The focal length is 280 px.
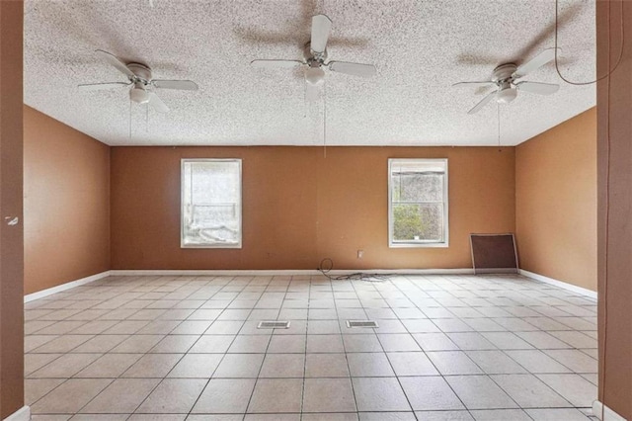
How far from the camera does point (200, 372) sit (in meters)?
2.10

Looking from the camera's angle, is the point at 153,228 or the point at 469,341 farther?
the point at 153,228

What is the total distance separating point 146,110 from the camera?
392cm

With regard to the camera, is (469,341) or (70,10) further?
(469,341)

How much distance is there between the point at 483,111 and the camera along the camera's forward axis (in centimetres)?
395

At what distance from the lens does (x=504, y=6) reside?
2.04 metres

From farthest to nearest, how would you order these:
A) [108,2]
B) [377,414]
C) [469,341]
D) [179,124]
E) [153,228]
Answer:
1. [153,228]
2. [179,124]
3. [469,341]
4. [108,2]
5. [377,414]

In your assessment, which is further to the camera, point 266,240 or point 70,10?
point 266,240

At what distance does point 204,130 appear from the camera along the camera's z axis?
4750 millimetres

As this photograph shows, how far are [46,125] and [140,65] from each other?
2677 mm

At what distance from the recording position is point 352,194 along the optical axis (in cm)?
566

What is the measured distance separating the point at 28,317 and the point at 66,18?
3.22 meters

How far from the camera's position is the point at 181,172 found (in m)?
5.62

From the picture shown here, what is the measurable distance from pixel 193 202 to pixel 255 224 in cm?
135

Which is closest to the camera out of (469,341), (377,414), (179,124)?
(377,414)

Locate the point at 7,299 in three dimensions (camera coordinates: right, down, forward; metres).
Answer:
(-1.66, 0.48, 1.50)

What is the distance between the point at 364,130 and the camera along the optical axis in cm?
477

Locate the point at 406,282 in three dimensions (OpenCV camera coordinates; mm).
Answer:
(1594, 1263, 4930)

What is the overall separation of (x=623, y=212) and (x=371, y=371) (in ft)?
5.89

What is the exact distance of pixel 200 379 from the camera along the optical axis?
200cm

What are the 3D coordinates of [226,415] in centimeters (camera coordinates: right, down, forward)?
(-53, 121, 165)

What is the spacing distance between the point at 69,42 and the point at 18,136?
1.34 metres

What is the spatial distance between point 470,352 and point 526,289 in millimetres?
2880
